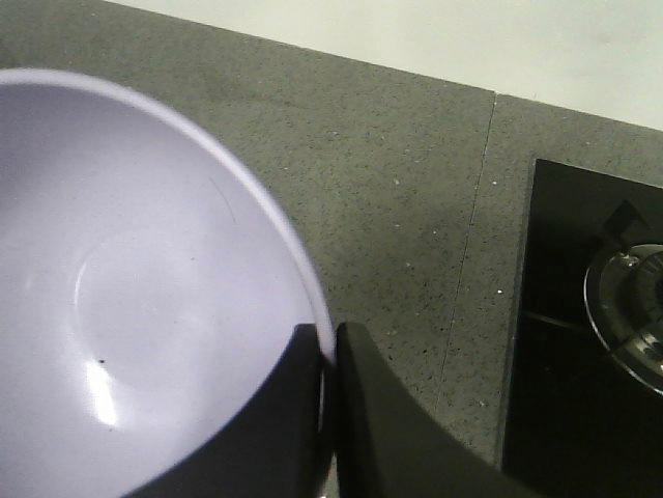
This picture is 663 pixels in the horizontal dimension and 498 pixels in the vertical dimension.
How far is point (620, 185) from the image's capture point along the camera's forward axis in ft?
1.97

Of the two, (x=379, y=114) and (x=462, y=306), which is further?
(x=379, y=114)

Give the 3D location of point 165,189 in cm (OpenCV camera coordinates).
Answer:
(-4.8, -1.2, 15.1)

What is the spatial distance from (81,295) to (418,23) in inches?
23.37

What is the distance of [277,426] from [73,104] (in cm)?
9.9

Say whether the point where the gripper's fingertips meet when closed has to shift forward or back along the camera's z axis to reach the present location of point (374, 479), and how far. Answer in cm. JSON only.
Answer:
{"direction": "back", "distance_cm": 5.9}

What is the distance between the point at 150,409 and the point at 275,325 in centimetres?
5.3

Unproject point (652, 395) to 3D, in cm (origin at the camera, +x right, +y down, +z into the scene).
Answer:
(28.5, 14.5, 45.6)

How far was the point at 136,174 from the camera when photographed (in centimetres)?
15.0

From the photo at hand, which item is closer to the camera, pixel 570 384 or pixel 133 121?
pixel 133 121

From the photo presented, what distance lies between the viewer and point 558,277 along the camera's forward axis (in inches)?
20.57

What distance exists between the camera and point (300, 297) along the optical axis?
0.458 feet

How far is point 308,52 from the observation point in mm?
725

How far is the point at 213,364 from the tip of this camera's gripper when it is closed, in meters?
0.06

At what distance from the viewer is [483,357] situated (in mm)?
476

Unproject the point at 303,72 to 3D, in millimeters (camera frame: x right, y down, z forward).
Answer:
(-35, -217, 700)

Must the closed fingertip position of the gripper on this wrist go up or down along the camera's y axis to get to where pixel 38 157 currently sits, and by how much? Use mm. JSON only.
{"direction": "up", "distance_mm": 51}

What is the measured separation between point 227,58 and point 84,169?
0.61 metres

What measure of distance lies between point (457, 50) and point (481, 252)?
0.933 ft

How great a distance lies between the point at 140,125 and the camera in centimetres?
13.6

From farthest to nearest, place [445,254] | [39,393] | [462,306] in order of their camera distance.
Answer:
[445,254]
[462,306]
[39,393]

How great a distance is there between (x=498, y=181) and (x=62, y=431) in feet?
1.75

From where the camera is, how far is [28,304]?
16.5cm

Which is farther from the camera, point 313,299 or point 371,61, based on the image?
point 371,61

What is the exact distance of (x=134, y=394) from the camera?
0.17m

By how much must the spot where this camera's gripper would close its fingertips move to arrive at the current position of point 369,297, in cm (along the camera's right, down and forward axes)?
(4.0, 3.5, 38.7)

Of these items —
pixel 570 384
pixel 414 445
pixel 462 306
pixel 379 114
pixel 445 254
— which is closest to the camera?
pixel 414 445
